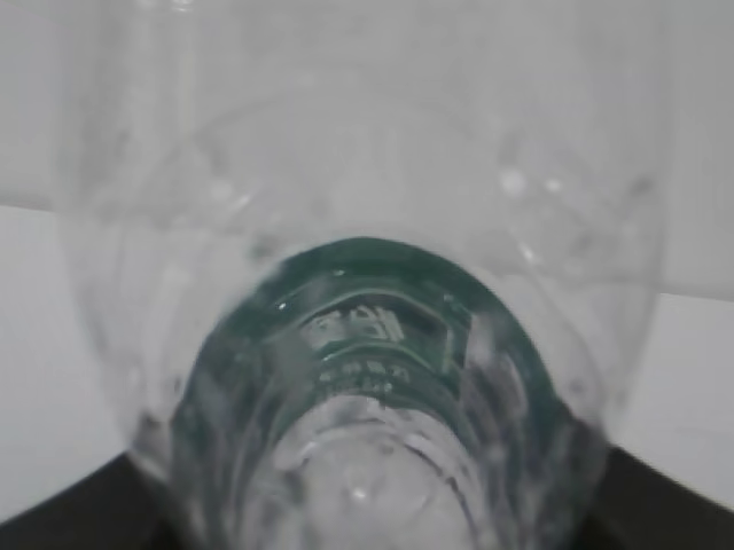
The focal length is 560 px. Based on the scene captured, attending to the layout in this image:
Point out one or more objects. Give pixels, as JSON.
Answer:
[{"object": "bottle", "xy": [367, 288]}]

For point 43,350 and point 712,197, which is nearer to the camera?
point 43,350

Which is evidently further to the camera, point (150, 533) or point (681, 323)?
point (681, 323)

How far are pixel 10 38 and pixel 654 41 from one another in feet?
1.585

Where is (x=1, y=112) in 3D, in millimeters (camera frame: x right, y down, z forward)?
(-304, -117, 468)

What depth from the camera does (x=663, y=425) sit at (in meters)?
0.350

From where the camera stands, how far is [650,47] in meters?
0.407

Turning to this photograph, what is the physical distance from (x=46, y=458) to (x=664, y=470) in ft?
1.077

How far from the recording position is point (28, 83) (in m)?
0.455

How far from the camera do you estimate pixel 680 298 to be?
49.1 cm

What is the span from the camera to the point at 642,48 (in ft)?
1.317

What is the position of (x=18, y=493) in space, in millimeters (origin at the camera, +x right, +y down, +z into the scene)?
(-163, 111, 263)

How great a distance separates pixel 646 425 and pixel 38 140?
0.510 meters

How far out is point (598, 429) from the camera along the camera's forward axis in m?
0.344

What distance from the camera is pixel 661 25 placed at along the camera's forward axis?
41.1cm

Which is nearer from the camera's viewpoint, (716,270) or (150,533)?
(150,533)

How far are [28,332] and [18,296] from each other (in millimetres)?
45

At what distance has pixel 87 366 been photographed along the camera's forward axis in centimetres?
34.0
